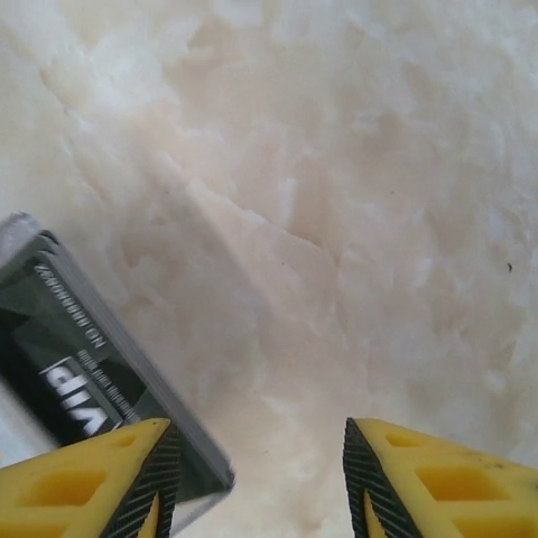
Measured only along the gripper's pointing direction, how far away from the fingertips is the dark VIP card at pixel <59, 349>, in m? About 0.036 metres.
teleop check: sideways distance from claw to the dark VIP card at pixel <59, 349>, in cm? 5.8 centimetres left, approximately.
